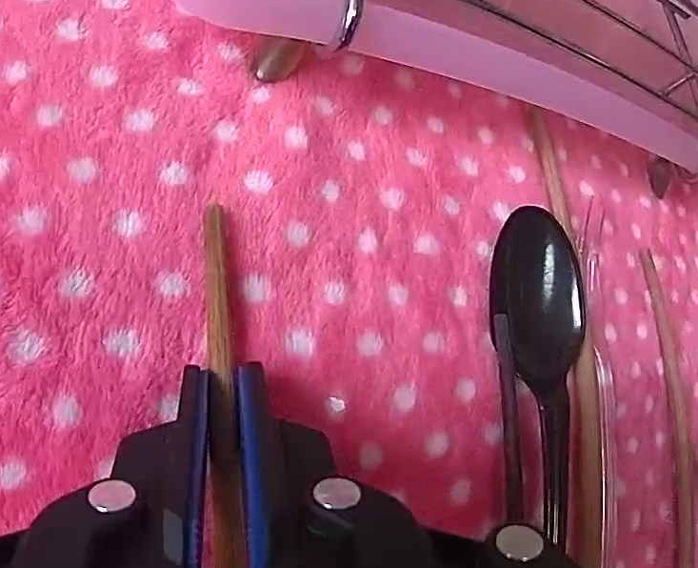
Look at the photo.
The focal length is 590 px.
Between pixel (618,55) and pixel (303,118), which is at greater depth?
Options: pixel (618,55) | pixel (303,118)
pixel (618,55)
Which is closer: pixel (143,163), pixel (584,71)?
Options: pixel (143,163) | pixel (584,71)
pixel (143,163)
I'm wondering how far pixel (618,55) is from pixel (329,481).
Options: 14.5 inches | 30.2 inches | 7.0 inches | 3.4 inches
7.0 inches
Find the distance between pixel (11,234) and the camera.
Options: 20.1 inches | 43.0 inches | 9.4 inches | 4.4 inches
4.4 inches
